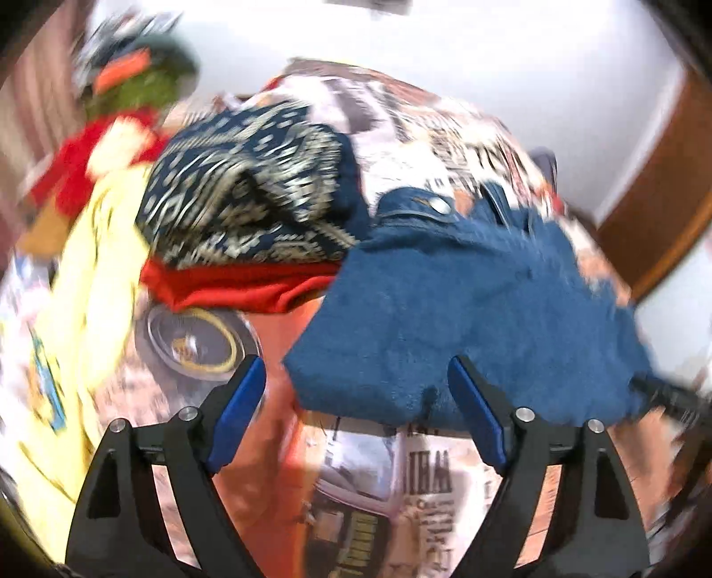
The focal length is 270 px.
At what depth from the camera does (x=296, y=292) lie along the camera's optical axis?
10.02 inches

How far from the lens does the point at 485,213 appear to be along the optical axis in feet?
0.952

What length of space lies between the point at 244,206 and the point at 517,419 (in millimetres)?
206

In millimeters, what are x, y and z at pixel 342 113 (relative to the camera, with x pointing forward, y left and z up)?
(463, 29, 344)

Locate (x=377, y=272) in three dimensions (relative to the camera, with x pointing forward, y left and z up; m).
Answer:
(0.211, -0.016, 0.011)

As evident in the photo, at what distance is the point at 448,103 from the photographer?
0.588 m

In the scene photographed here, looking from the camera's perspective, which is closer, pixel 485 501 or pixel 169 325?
pixel 485 501

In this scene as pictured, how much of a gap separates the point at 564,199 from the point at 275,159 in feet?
7.053

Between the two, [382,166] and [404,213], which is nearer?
[404,213]

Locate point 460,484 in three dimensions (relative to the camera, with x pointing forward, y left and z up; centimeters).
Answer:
(13.0, -6.6, -12.5)

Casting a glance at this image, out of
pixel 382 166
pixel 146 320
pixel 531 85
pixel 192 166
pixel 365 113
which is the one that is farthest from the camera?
pixel 531 85

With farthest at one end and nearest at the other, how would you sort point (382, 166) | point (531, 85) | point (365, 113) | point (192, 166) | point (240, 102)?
1. point (531, 85)
2. point (240, 102)
3. point (365, 113)
4. point (382, 166)
5. point (192, 166)

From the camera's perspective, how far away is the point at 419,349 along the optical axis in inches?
6.79

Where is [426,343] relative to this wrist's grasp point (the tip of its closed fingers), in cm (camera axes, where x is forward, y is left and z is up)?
(4.6, -4.7, -0.3)

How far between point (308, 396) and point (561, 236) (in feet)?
1.365

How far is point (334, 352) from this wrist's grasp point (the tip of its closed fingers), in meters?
0.032

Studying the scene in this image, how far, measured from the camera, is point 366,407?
0.485 feet

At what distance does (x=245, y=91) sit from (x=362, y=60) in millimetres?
657

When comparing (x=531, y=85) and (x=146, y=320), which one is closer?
(x=146, y=320)

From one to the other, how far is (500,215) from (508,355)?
17.6 cm

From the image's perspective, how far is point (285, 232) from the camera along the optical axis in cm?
21.3

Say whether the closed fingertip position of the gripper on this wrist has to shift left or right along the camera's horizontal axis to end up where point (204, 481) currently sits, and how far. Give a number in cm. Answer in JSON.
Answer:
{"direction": "left", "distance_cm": 3.5}

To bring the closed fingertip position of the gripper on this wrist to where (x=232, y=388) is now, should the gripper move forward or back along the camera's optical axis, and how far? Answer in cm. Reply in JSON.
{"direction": "back", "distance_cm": 4.9}

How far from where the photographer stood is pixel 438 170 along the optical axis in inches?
15.38

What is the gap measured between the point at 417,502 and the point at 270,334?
0.188m

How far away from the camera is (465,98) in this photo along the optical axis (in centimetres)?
112.1

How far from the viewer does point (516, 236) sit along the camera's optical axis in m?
0.268
